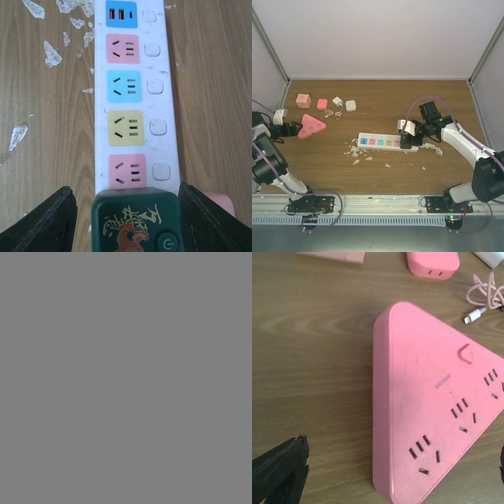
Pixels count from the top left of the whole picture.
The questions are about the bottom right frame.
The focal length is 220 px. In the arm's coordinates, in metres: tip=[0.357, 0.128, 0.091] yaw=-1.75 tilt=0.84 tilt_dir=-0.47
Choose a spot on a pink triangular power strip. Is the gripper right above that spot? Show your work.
Pink triangular power strip: pixel (440, 402)
Spot straight below the gripper: (379, 451)
Offset right in the picture ~ 0.040 m
Offset up in the picture ~ 0.032 m
Picture right, in the arm's axes = (cos(yaw), sin(yaw)) = (cos(-1.75), sin(-1.75)) = (-0.178, -0.984)
Picture up, in the arm's axes = (-sin(yaw), cos(yaw)) = (0.984, -0.178)
Move = offset right * picture right + offset up * picture up = 0.040 * (-0.178, -0.984) + 0.032 * (0.984, -0.178) = (0.024, -0.045) m
New position = tip + move = (0.357, 0.128) + (0.024, -0.045) = (0.381, 0.083) m
Distance to move = sqrt(0.024**2 + (-0.045)**2) = 0.051 m
Lined up (within 0.02 m)? 0.051 >= 0.02, so no
